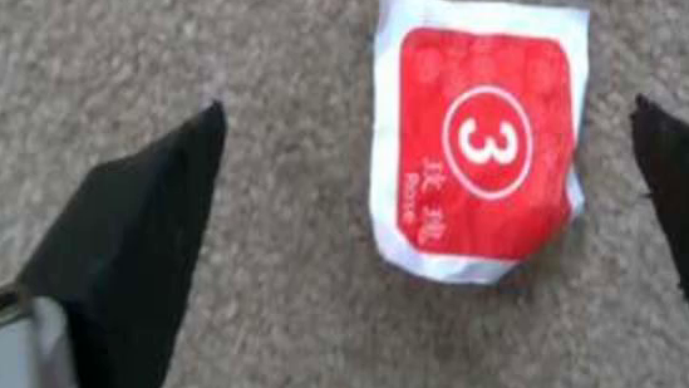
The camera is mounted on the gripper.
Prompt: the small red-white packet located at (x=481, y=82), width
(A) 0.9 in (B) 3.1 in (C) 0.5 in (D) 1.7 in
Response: (D)

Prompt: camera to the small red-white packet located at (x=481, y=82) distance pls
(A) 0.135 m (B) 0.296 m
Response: (A)

